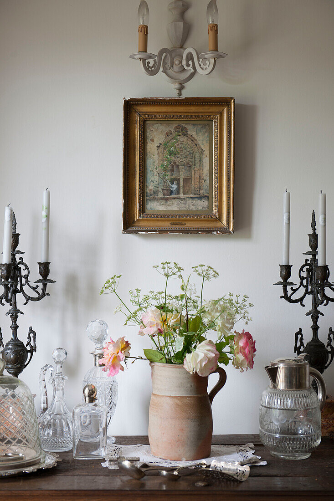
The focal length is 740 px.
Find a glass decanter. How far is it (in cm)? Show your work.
Pixel: (99, 375)
Edges: (94, 320), (112, 442)
Apparent span = √((112 - 94)² + (442 - 320)²) = 123 px
Real span ≈ 30.4 cm
Depth = focal length × real span / apparent span = 740 × 30.4 / 123 = 182.9 cm
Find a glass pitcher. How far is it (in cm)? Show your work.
Pixel: (57, 407)
Edges: (54, 350), (55, 451)
Apparent span = √((55 - 54)² + (451 - 350)²) = 101 px
Real span ≈ 24.1 cm
Depth = focal length × real span / apparent span = 740 × 24.1 / 101 = 176.6 cm
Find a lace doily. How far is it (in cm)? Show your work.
Pixel: (149, 458)
Edges: (105, 457), (265, 461)
Apparent span = √((265 - 105)² + (461 - 457)²) = 160 px
Real span ≈ 35.8 cm
Depth = focal length × real span / apparent span = 740 × 35.8 / 160 = 165.6 cm
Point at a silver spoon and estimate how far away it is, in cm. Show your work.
Pixel: (146, 467)
Edges: (118, 467), (205, 464)
Apparent span = √((205 - 118)² + (467 - 464)²) = 87 px
Real span ≈ 18.2 cm
Depth = focal length × real span / apparent span = 740 × 18.2 / 87 = 154.8 cm
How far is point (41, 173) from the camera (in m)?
1.966
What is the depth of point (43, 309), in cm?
195.4
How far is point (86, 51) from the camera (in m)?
1.970
